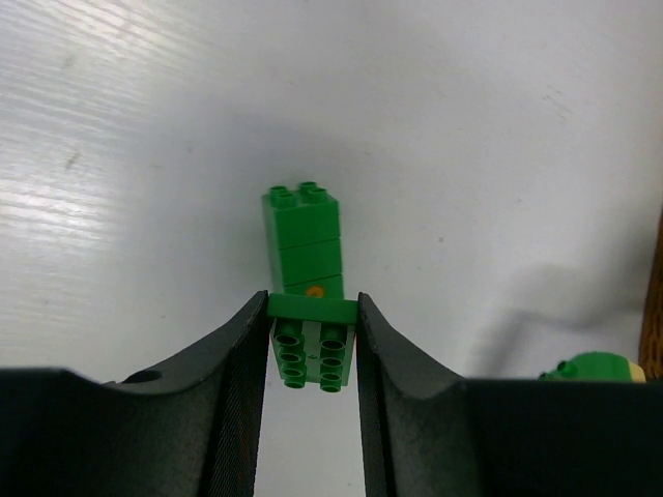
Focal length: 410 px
Between the point at (593, 315) and the point at (236, 28), what's closest to the camera?
A: the point at (593, 315)
B: the point at (236, 28)
B
Between the point at (367, 286) and the point at (451, 48), what's closest to the camera?
A: the point at (451, 48)
B: the point at (367, 286)
A
Between the point at (508, 249) and the point at (99, 289), what's closest to the camera?
A: the point at (508, 249)
B: the point at (99, 289)
B
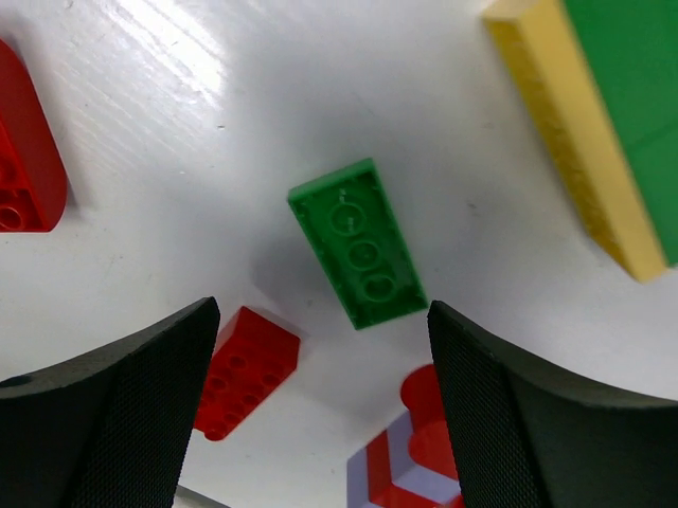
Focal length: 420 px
Between the point at (117, 305) and the point at (521, 155), what's closest to the camera?
A: the point at (117, 305)
B: the point at (521, 155)
B
Between the point at (601, 163) and the point at (349, 310), what's closest to the camera?
A: the point at (349, 310)
B: the point at (601, 163)
B
Between the point at (33, 399) and the point at (101, 337), what's closest to the camera?
A: the point at (101, 337)
B: the point at (33, 399)
B
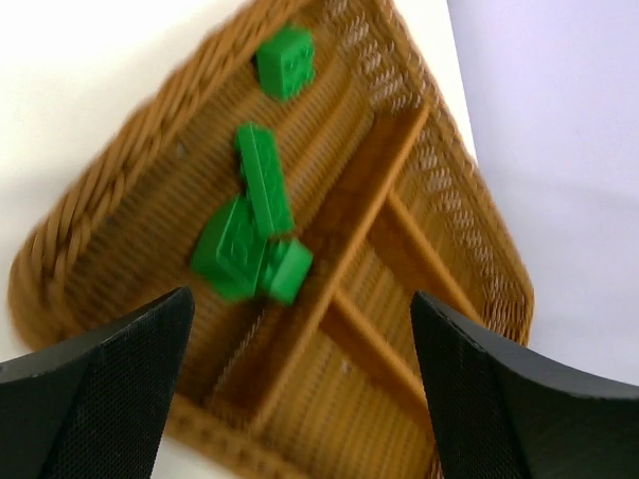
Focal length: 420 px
Between the point at (607, 19) and the point at (490, 52), what's closest to the camera?
A: the point at (607, 19)
B: the point at (490, 52)
A
Between the point at (225, 440) and the point at (212, 309), what's closest to the camera?
A: the point at (225, 440)
B: the point at (212, 309)
A
Between the point at (536, 474) and the point at (387, 29), what's closest to the camera?
A: the point at (387, 29)
B: the point at (536, 474)
B
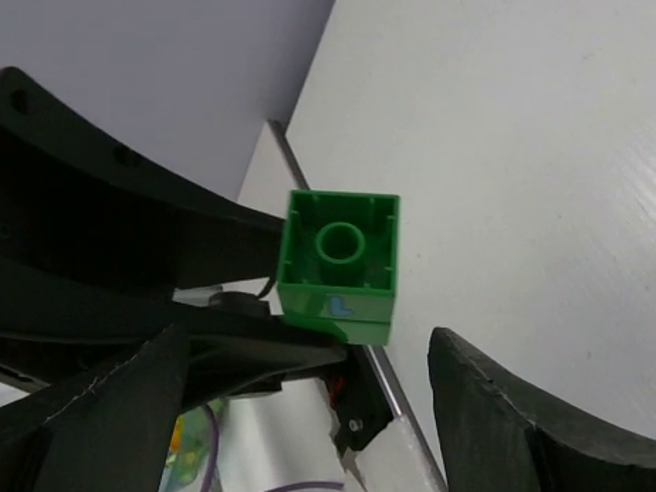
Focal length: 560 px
Between the point at (619, 328) and the point at (521, 365), what's closest to the camera?
A: the point at (521, 365)
B: the point at (619, 328)
B
Between the point at (524, 148) and the point at (325, 126), what's closest to the camera?
A: the point at (524, 148)
B: the point at (325, 126)
A
